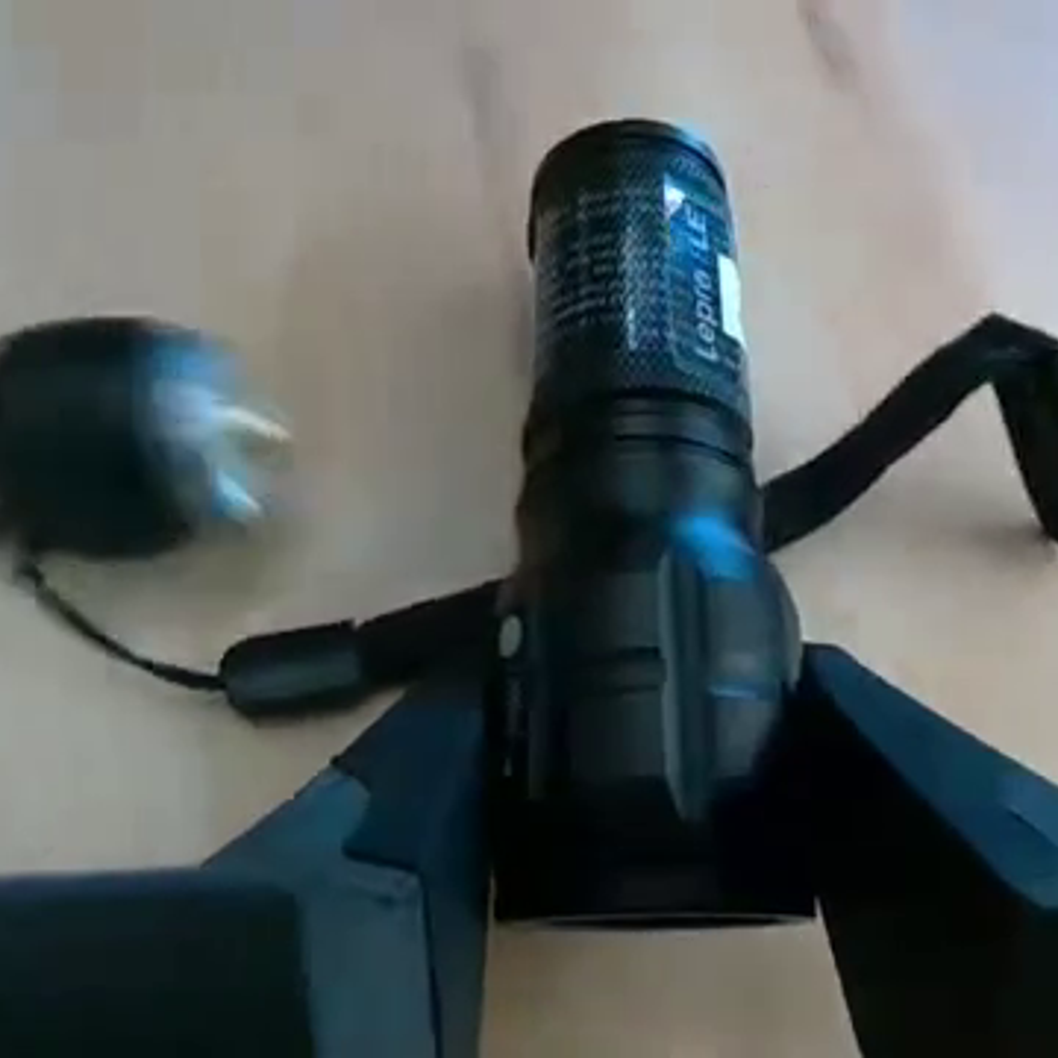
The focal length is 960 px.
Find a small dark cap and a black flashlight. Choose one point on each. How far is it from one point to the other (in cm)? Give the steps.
Small dark cap: at (107, 442), depth ~ 10.2 cm
Black flashlight: at (636, 530), depth ~ 9.3 cm
Offset across the image ~ 5.7 cm
Depth offset = 10.2 - 9.3 = 0.9 cm
Straight-line distance = sqrt(offset across the image**2 + depth offset**2) = sqrt(5.7**2 + 0.9**2) = 5.8 cm
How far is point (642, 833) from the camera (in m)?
0.081
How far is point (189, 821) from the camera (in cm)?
10.5
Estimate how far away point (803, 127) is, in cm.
16.1
